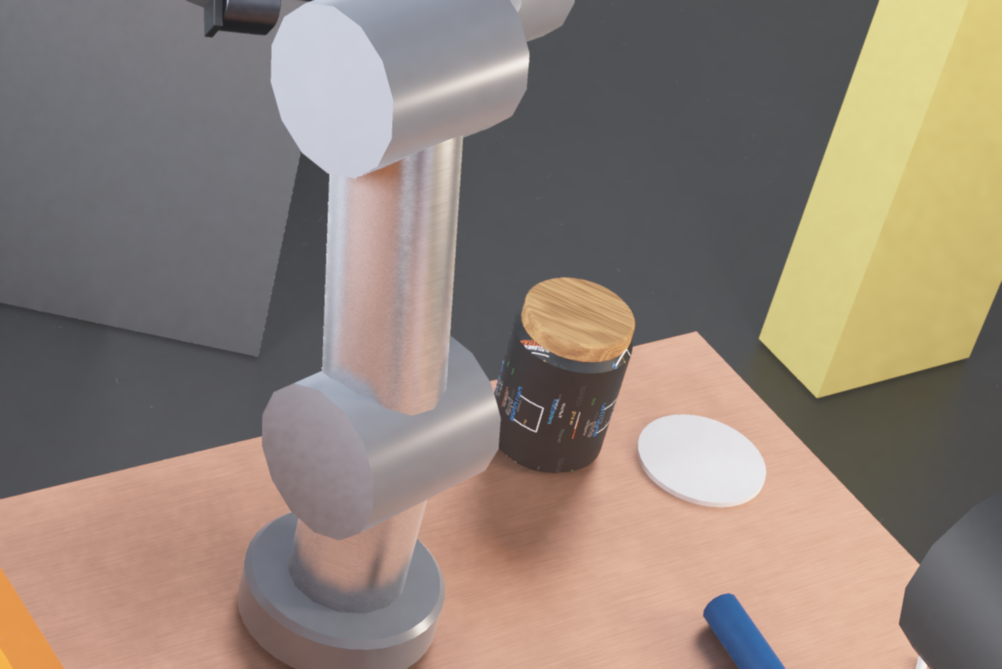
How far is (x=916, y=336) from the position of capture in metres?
2.966

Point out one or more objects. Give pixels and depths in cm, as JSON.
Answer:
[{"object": "jar", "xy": [563, 374], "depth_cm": 165.5}]

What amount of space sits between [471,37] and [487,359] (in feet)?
5.022

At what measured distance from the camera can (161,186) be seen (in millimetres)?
2640

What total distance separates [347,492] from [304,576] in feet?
0.340

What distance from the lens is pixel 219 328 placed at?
2.747 m

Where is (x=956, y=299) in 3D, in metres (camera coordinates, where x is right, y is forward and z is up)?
(0.533, 2.964, 0.041)

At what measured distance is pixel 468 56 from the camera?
1.336 meters

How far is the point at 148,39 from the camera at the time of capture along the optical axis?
8.317 feet

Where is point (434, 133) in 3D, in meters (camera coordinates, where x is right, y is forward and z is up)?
(-0.035, 1.340, 0.106)

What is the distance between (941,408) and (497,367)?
538 mm

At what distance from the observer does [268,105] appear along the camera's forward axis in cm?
257.3

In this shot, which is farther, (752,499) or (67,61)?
(67,61)

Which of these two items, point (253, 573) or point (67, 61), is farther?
point (67, 61)

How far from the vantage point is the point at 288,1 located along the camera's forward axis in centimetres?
249.9

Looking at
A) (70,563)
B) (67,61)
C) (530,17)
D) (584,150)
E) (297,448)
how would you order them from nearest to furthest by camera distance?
(297,448)
(70,563)
(530,17)
(67,61)
(584,150)

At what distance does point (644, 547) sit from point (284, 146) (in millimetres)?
1035

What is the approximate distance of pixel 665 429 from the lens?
1772 mm
